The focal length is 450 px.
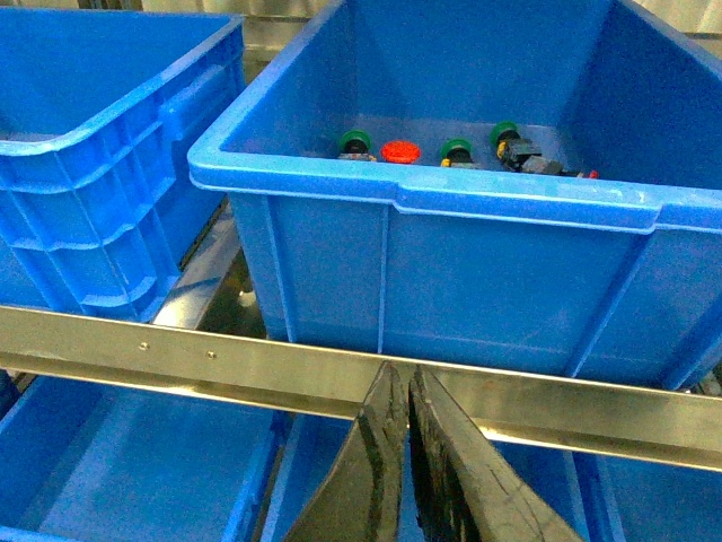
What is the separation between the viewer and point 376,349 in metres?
0.33

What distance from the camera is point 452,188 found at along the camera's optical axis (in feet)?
0.71

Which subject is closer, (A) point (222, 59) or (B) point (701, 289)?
(B) point (701, 289)

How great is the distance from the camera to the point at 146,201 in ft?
1.16

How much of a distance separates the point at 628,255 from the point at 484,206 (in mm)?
89

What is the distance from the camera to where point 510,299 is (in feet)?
0.91

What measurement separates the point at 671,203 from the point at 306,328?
0.767 feet

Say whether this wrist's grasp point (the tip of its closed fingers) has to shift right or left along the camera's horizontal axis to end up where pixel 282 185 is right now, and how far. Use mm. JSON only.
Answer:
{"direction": "left", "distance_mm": 49}

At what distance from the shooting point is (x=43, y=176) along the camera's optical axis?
0.28 metres

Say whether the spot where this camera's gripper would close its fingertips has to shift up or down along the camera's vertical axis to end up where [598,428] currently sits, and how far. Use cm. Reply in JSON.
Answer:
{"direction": "down", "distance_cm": 8.4}

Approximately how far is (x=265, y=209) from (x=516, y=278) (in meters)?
0.15

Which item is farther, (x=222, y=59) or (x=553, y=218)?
(x=222, y=59)

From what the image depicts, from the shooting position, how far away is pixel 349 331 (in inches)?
12.77

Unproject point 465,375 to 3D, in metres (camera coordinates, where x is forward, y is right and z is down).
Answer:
(0.295, 0.069, 0.065)

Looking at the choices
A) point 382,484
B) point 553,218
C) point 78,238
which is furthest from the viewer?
point 78,238

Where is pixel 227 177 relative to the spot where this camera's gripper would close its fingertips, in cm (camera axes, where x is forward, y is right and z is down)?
(13.6, -7.9, -7.4)

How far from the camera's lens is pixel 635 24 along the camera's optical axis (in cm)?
48.6

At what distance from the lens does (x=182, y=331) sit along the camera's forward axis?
1.033ft

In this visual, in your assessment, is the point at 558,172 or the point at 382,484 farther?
the point at 558,172

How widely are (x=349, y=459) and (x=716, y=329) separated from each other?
0.29 metres

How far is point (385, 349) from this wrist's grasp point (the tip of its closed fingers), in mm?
231

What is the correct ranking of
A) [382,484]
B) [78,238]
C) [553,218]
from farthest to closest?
[78,238] → [553,218] → [382,484]

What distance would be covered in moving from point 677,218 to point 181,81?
0.38 m

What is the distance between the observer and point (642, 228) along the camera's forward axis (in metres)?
0.21

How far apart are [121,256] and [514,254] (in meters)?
0.28

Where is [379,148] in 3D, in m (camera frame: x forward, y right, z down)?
(0.585, 0.025, -0.167)

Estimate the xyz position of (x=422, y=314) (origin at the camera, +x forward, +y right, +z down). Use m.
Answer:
(0.299, 0.041, 0.025)
